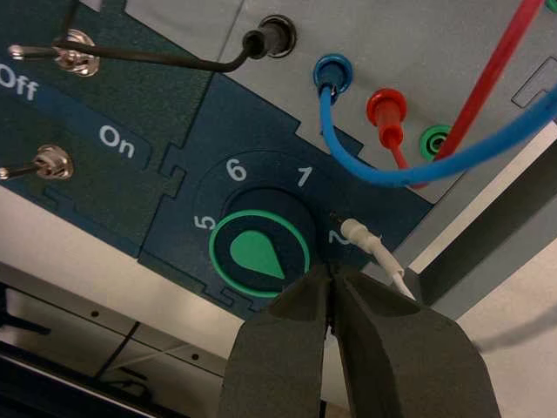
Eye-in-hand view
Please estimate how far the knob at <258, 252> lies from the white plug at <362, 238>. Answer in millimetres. Approximately 43 millimetres.
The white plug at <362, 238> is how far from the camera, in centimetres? Roughly 12.7 centimetres from the viewpoint.
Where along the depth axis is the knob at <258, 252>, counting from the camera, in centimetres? 14.9 centimetres, roughly.
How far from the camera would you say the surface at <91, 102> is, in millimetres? Looks like 158 millimetres.
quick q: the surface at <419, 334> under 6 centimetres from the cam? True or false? false
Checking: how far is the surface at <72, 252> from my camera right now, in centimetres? The surface at <72, 252> sits about 33.5 centimetres away.
